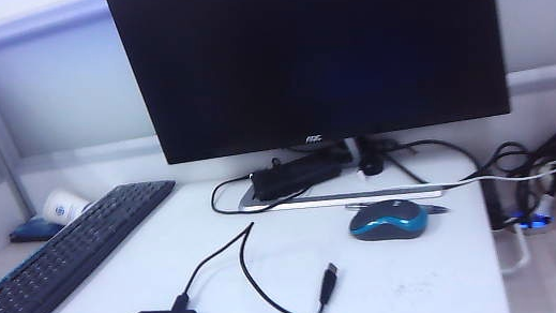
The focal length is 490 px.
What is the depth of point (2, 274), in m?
0.93
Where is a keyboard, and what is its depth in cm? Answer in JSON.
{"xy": [9, 311], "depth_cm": 64.7}
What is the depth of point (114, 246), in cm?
78.2
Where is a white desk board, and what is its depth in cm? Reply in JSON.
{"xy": [432, 285], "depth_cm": 50.5}
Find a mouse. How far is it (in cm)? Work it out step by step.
Location: (389, 220)
Edges: (350, 222), (427, 217)
Span in pixels = sqrt((427 - 350)**2 + (222 - 217)**2) = 77 px
Actual span ~ 9.4 cm
Distance = focal length * actual span / span in pixels = 490 * 9.4 / 77 = 59.8 cm
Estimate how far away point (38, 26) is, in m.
0.91
